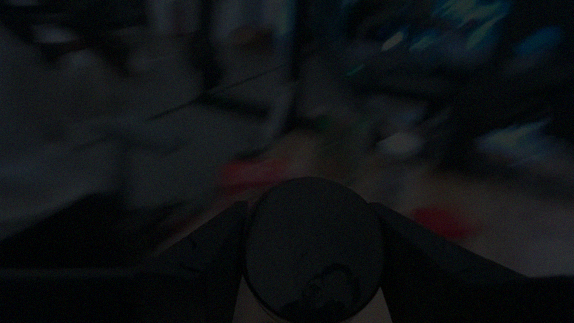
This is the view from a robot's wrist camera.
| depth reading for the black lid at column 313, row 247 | 3.2 in |
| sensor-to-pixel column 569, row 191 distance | 20.5 in |
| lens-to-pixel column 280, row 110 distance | 24.7 in |
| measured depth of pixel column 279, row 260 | 3.1 in |
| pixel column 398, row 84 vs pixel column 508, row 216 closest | pixel column 508, row 216 |
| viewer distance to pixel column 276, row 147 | 24.1 in |
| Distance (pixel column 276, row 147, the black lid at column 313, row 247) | 21.0 in |
